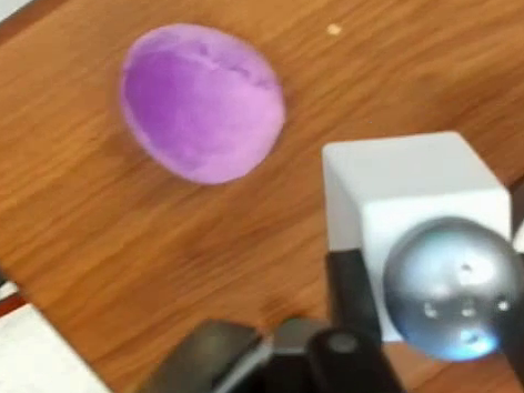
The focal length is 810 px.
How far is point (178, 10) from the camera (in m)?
0.343
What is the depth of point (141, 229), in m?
0.374
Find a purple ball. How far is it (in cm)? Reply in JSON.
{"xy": [204, 111], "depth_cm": 30.6}
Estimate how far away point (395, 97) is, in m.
0.368
